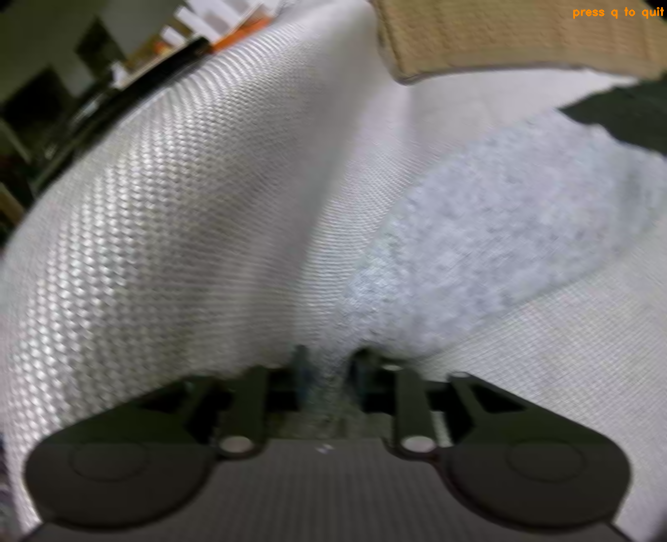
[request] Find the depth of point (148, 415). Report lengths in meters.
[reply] That's 0.066 m.
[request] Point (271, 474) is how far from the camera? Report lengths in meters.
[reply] Point (271, 474) sits about 0.053 m away.
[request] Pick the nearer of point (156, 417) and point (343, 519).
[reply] Point (343, 519) is closest.
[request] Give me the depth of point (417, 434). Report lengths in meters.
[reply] The depth is 0.066 m.
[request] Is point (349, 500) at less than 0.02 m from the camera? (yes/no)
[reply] no
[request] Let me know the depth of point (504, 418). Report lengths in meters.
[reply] That's 0.066 m.
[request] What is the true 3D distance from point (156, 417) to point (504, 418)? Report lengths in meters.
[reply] Around 0.089 m, point to point.
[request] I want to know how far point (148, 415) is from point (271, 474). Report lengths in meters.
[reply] It comes to 0.037 m.
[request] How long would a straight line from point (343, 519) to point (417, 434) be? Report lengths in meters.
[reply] About 0.030 m apart.
